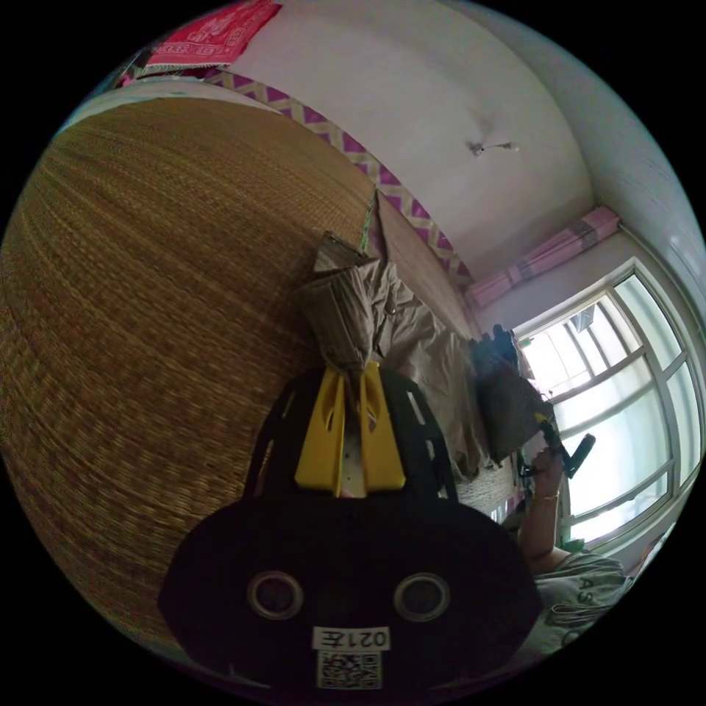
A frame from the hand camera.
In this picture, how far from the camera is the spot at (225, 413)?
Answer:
0.14 m.
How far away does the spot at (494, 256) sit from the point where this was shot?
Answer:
1.85 m.
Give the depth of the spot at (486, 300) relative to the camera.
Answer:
1.95 m.
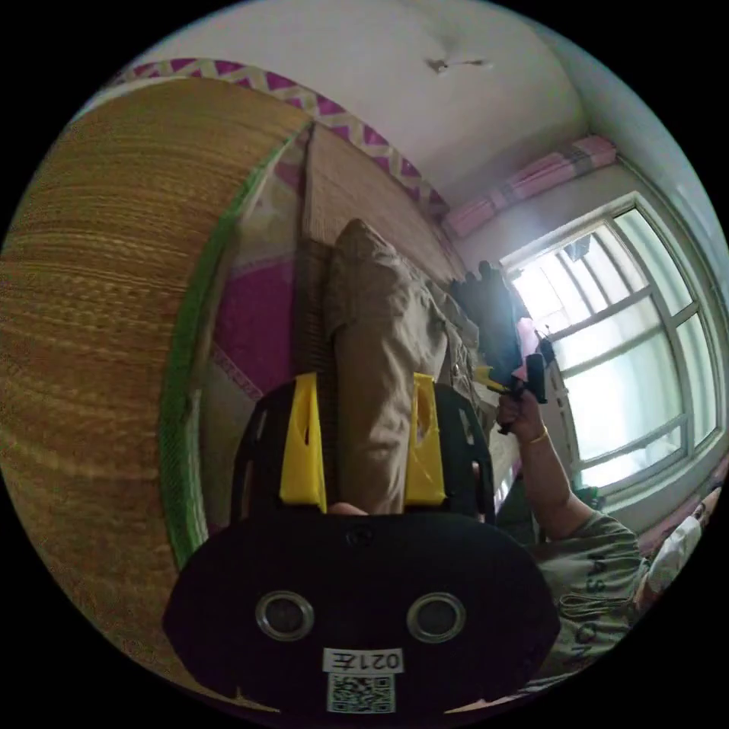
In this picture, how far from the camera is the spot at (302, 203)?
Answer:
0.31 m.
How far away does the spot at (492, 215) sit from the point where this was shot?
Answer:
1.51 m.
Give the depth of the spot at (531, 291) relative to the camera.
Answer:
1.54 m.
